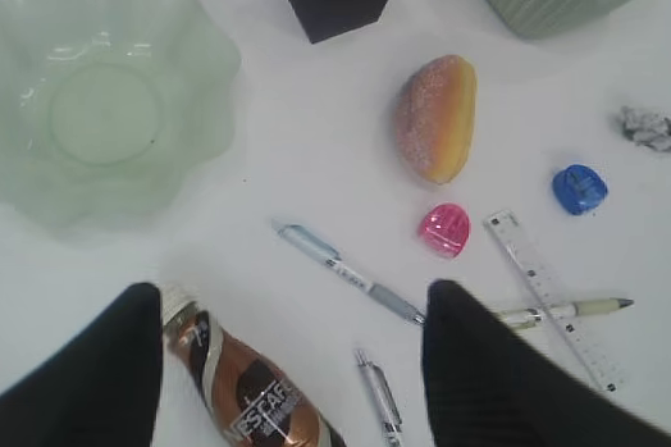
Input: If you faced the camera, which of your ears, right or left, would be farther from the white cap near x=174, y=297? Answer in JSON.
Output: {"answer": "left"}
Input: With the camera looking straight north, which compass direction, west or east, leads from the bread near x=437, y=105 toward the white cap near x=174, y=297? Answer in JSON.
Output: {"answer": "west"}
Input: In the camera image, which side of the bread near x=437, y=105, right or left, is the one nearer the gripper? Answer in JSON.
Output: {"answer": "left"}
